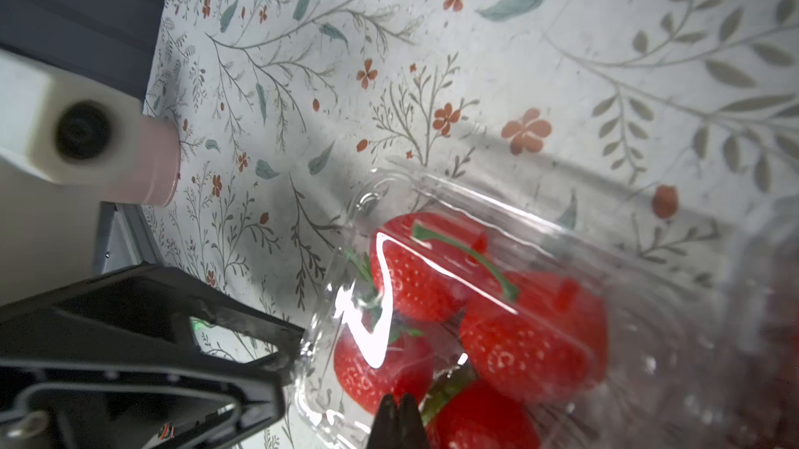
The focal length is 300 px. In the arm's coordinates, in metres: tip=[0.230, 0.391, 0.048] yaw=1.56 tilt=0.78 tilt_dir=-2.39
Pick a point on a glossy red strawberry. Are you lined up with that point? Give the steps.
Glossy red strawberry: pixel (483, 439)
Spot straight below the gripper: (455, 375)
Error right in the picture ≈ 0.026 m
Error up in the picture ≈ -0.001 m
Picture right, in the arm's axes = (cos(yaw), sin(yaw)) = (cos(1.56), sin(1.56)) = (0.011, 1.000)
Picture up, in the arm's axes = (-sin(yaw), cos(yaw)) = (-1.000, 0.011)
Move = error right * picture right + error up * picture up = 0.026 * (0.011, 1.000) + (-0.001) * (-1.000, 0.011) = (0.001, 0.026) m
New position = tip + move = (0.230, 0.391) + (0.001, 0.026) = (0.231, 0.417) m
Length of the move = sqrt(0.001^2 + 0.026^2) = 0.026 m
Lined up (within 0.02 m)? 0.026 >= 0.02, so no
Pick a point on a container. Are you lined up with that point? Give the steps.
Container: pixel (536, 340)
Spot straight below the gripper: (455, 375)
Error right in the picture ≈ 0.040 m
Error up in the picture ≈ 0.025 m
Picture right, in the arm's axes = (cos(yaw), sin(yaw)) = (cos(1.56), sin(1.56)) = (0.011, 1.000)
Picture up, in the arm's axes = (-sin(yaw), cos(yaw)) = (-1.000, 0.011)
Move = error right * picture right + error up * picture up = 0.040 * (0.011, 1.000) + 0.025 * (-1.000, 0.011) = (-0.025, 0.040) m
New position = tip + move = (0.230, 0.391) + (-0.025, 0.040) = (0.205, 0.431) m
Length of the move = sqrt((-0.025)^2 + 0.040^2) = 0.047 m
Lined up (within 0.02 m)? 0.047 >= 0.02, so no
